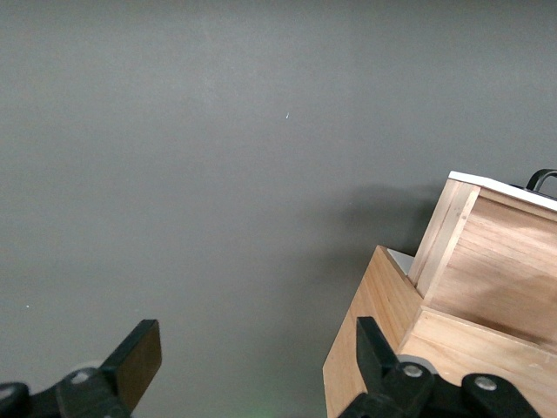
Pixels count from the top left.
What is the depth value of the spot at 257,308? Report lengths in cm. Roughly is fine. It's about 60 cm away.
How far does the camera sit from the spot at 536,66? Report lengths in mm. Maybe 482 mm.
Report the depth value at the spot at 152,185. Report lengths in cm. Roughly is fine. Roughly 55 cm from the viewpoint.
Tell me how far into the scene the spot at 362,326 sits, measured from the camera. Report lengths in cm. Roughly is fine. About 14 cm.
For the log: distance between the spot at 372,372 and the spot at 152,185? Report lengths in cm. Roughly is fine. About 50 cm apart.
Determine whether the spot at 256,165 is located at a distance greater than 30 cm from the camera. yep
